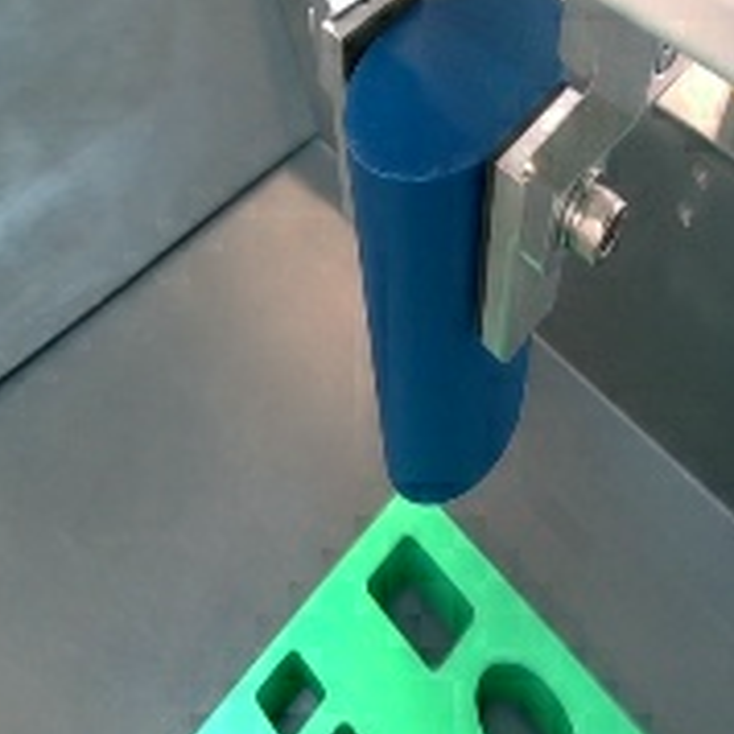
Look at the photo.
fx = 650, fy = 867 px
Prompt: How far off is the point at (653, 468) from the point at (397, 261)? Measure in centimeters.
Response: I'd say 36.5 cm.

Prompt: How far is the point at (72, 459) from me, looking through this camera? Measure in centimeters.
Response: It's 45.9 cm away.

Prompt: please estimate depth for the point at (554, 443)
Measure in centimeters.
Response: 44.2 cm or so.

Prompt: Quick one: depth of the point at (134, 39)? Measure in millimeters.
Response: Somewhere near 498 mm.

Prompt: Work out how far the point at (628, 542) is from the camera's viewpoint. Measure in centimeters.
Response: Approximately 40.5 cm.

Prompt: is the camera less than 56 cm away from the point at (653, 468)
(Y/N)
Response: Y.

